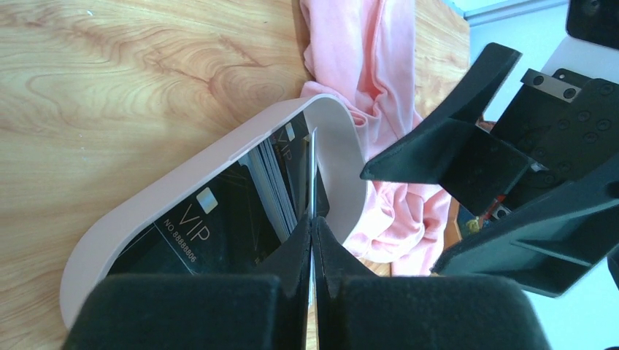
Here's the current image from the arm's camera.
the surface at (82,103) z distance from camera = 5.2 inches.
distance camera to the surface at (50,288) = 4.9 inches.
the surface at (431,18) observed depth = 18.7 inches.
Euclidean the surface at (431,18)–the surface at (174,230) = 19.3 inches.
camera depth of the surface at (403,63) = 10.6 inches.
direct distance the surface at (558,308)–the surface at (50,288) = 38.0 inches.
